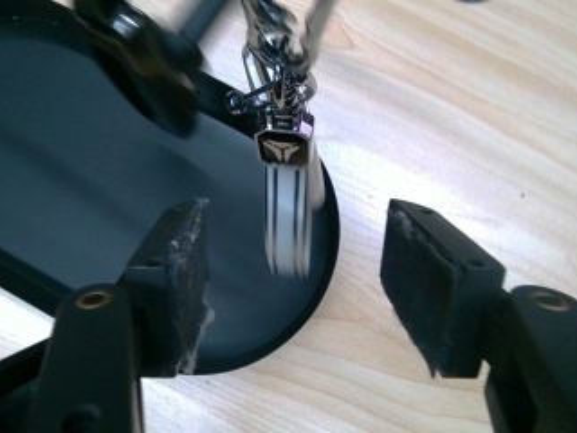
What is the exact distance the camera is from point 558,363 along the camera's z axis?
5.7 cm

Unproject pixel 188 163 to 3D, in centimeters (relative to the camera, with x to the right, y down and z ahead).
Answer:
(-6.2, -3.3, 24.1)

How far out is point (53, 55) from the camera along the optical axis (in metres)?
0.245

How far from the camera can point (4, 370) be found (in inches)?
2.45

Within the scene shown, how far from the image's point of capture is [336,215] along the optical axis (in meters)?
0.215

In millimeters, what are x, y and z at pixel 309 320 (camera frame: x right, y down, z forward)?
(12, 61, 233)

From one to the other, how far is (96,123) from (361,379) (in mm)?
225

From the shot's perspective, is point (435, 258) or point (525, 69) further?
point (525, 69)

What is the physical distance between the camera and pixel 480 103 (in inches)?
10.27

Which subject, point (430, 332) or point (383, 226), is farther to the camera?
point (383, 226)

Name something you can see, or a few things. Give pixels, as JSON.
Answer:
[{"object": "key fob", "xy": [285, 202]}]

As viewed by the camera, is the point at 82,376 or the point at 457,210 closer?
the point at 82,376

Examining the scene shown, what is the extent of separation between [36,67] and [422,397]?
314 mm

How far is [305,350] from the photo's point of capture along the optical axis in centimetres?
23.0

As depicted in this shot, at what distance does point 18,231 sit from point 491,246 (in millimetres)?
289

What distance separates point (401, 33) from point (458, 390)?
0.227 metres

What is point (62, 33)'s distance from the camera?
0.807 ft

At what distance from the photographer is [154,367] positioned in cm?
7.5
